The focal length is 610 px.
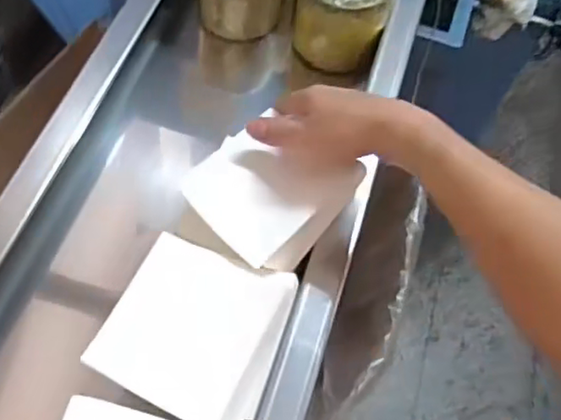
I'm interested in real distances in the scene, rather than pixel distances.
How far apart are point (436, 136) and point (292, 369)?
0.21 meters

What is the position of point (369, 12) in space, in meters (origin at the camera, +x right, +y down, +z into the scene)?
(0.089, -0.200, 0.624)

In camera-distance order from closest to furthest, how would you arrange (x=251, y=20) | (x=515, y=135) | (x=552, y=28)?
(x=251, y=20) → (x=552, y=28) → (x=515, y=135)

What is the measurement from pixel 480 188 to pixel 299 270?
0.17 meters

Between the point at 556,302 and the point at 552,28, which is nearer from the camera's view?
the point at 556,302

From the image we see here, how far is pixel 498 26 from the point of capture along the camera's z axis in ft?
3.33

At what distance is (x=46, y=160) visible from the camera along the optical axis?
1.802 ft

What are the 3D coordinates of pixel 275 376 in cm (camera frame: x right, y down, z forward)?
(-0.4, 12.9, 47.4)

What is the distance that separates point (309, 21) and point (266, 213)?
0.27 metres

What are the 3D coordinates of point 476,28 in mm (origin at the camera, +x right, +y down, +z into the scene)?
(320, -298, 1026)

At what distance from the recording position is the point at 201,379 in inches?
16.70

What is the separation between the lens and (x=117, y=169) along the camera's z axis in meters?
1.19

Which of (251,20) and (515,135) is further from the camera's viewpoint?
(515,135)

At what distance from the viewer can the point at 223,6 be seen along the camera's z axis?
66.7cm

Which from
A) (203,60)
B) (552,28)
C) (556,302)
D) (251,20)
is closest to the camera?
(556,302)

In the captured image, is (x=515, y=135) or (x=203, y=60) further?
(x=515, y=135)

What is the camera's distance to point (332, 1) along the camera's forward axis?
61.7cm

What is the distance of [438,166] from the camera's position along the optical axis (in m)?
0.41

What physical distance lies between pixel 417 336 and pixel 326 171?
1.12 metres

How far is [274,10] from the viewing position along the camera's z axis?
698 millimetres

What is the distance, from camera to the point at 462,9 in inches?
39.00

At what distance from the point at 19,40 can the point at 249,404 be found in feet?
5.77

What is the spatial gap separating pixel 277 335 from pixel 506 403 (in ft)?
3.74
